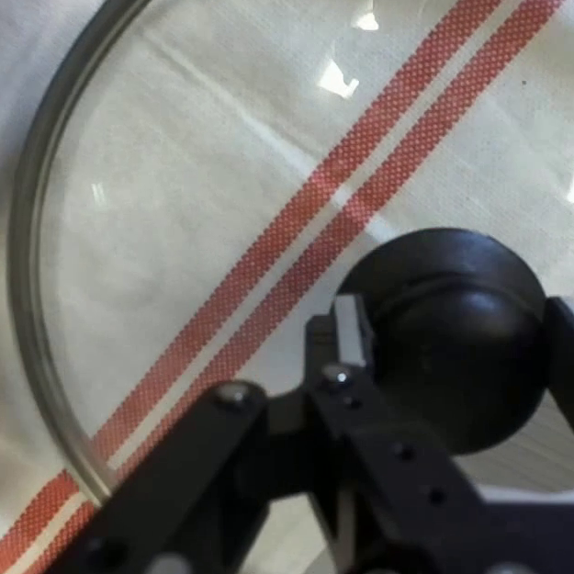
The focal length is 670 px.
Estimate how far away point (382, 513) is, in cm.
8.9
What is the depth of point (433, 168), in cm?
21.3
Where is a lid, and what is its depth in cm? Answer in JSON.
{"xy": [326, 93], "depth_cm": 20.6}
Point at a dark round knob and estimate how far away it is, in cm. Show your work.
Pixel: (449, 288)
Opposite edges: (417, 232), (501, 440)
Size in pixels = √((501 - 417)² + (440 - 232)²) = 224 px
True size ≈ 5.6 cm
Distance from the camera = focal length · true size / size in pixels = 670 · 5.6 / 224 = 16.7 cm
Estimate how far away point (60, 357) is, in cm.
22.9
